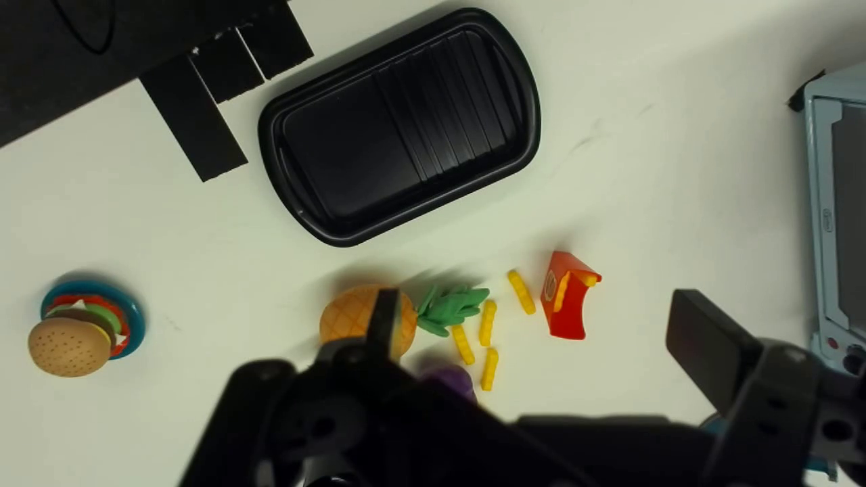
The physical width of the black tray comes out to 15.6 centimetres.
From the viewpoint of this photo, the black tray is 47.4 centimetres away.
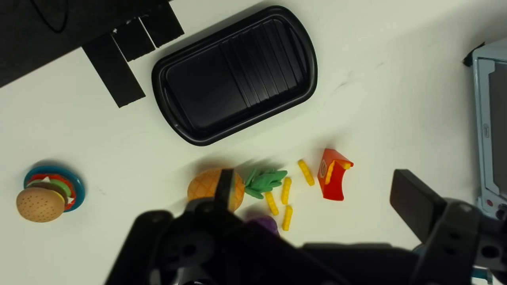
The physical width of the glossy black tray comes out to 15.6 centimetres.
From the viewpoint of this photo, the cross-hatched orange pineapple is 47.9 centimetres away.
